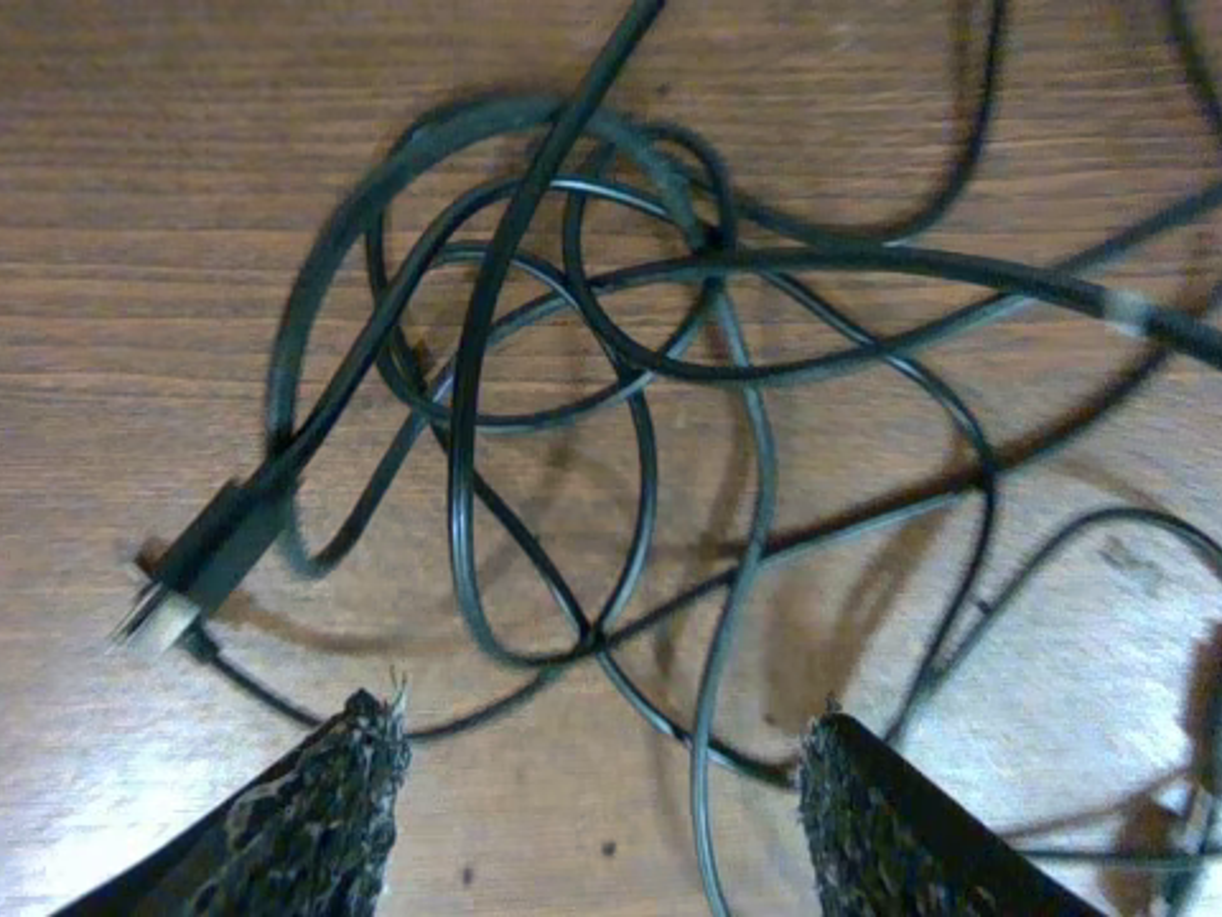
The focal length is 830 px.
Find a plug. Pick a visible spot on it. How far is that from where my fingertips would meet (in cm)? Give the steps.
Where the fingertips would meet: pixel (609, 752), depth ~ 9.5 cm
Plug: pixel (235, 531), depth ~ 18.6 cm
Ahead = object depth - fingertip depth = 18.6 - 9.5 = 9.1 cm
Right of the fingertips ~ -8.5 cm
Down from the fingertips ~ -1.8 cm
Total distance = sqrt(ahead**2 + right**2 + down**2) = sqrt(9.1**2 + (-8.5)**2 + (-1.8)**2) = 12.6 cm
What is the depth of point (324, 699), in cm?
19.9
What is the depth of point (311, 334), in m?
0.178
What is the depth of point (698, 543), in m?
0.190
